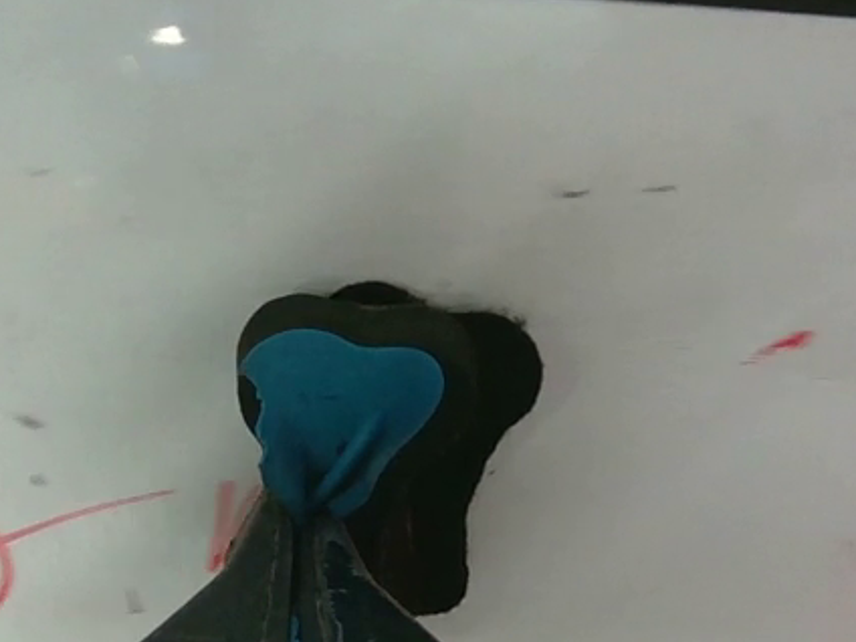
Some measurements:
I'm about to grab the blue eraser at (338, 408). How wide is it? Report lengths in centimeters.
I'd put it at 3.3 centimeters.
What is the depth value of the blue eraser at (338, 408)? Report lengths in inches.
4.9 inches from the camera.
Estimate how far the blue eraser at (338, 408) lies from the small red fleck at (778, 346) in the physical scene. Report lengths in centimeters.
roughly 7.5 centimeters
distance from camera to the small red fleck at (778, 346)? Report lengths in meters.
Close to 0.142 meters.
